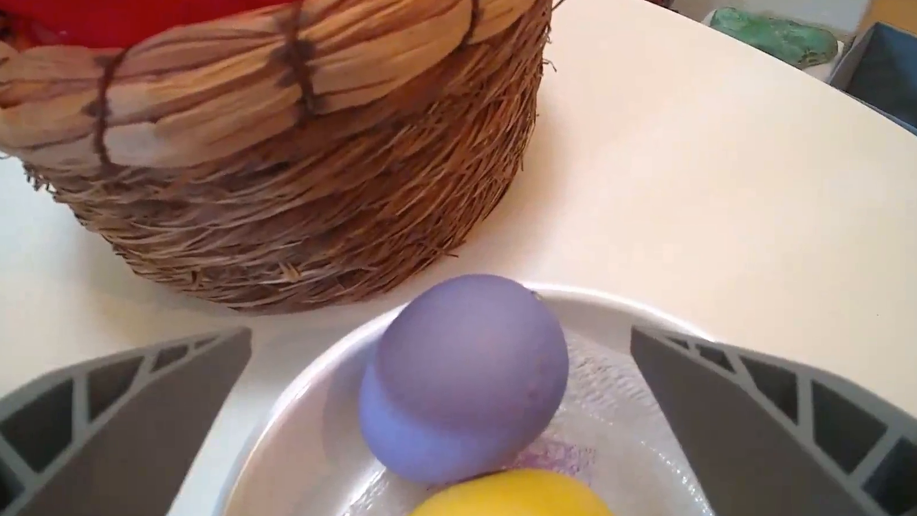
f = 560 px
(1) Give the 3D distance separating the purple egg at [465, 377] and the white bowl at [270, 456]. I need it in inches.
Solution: 2.0 in.
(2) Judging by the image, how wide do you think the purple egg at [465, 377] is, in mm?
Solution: 51 mm.
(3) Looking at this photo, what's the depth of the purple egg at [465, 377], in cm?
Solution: 11.2 cm.
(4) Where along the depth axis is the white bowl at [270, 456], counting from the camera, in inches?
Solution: 4.8 in.
